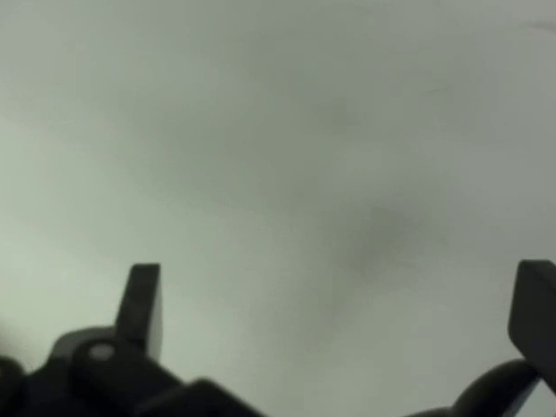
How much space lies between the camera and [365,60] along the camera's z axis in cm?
22.7

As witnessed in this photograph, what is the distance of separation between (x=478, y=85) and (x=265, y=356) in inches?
4.91

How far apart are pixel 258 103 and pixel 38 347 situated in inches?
4.83

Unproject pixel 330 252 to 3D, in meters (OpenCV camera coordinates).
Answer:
(0.019, 0.016, 0.243)

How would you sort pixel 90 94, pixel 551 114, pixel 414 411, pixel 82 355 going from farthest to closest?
1. pixel 414 411
2. pixel 551 114
3. pixel 90 94
4. pixel 82 355

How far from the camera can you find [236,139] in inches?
9.00

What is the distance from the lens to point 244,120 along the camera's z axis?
22.7cm

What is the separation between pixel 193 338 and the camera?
0.245 m

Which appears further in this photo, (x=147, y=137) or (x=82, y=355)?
(x=147, y=137)

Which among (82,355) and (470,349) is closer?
(82,355)

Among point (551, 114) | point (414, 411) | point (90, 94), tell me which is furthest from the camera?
point (414, 411)

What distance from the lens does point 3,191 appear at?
223 millimetres

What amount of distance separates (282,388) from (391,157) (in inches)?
3.83

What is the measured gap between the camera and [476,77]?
23.3 centimetres

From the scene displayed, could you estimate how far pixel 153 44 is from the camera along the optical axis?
0.713 feet

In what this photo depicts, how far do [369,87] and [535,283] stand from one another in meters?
0.099

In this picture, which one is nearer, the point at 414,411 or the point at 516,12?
the point at 516,12

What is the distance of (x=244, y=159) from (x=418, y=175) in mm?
62

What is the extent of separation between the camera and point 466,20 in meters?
0.228

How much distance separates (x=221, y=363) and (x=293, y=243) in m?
0.054

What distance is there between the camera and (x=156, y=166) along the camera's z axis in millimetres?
228

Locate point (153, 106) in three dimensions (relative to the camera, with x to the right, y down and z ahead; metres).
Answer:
(-0.043, -0.035, 0.222)

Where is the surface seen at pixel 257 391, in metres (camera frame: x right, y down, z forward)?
(-0.008, 0.071, 0.254)
